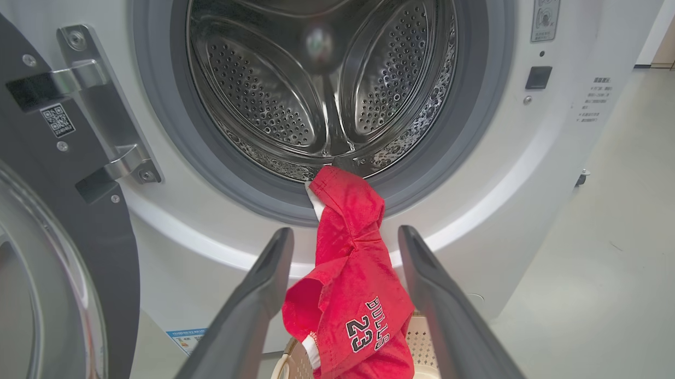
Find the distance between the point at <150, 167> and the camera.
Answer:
around 25.5 centimeters
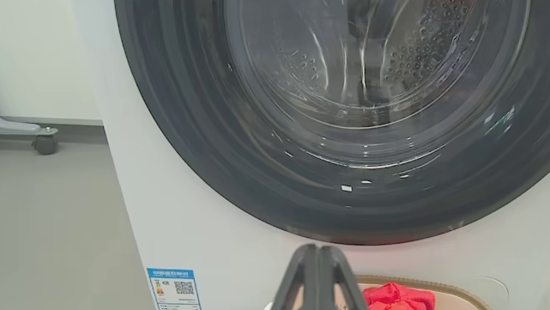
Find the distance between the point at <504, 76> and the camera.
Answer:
around 42.7 centimeters
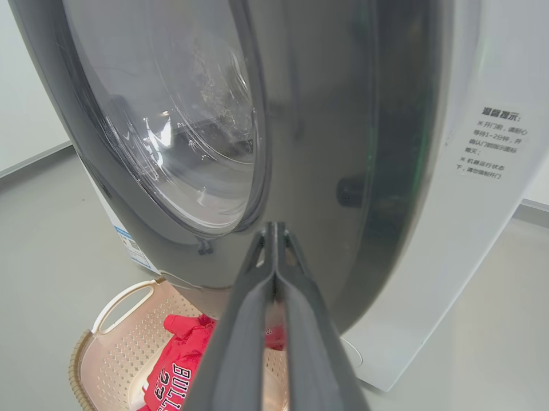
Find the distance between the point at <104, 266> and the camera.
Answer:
around 62.3 centimeters
